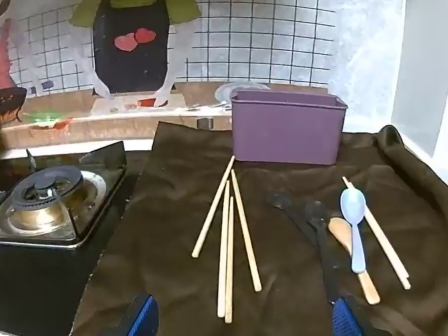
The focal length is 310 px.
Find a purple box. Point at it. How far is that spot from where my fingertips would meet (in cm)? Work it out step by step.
Where the fingertips would meet: pixel (243, 296), depth ~ 13.1 cm
Purple box: pixel (275, 127), depth ~ 48.1 cm
Ahead = object depth - fingertip depth = 48.1 - 13.1 = 35.0 cm
Right of the fingertips ~ 4.9 cm
Down from the fingertips ~ -17.3 cm
Distance = sqrt(ahead**2 + right**2 + down**2) = sqrt(35.0**2 + 4.9**2 + (-17.3)**2) = 39.3 cm
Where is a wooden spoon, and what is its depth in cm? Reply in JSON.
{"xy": [340, 228], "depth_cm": 36.6}
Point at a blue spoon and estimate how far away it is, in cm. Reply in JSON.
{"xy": [351, 200], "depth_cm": 40.4}
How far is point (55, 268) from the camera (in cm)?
29.6
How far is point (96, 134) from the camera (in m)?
0.610
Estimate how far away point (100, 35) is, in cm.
50.4
